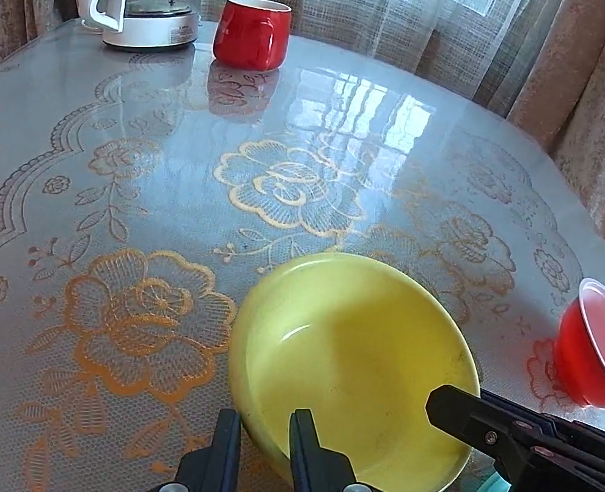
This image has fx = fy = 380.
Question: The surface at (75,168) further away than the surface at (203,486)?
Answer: Yes

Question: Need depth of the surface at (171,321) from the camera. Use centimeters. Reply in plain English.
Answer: The camera is 17.8 cm from the surface at (171,321).

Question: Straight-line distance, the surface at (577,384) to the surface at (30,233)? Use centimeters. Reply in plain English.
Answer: approx 39.3 cm

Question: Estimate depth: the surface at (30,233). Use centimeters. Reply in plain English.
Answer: Maybe 18.8 cm.

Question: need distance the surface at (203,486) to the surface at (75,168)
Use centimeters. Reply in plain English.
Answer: About 24.8 cm.

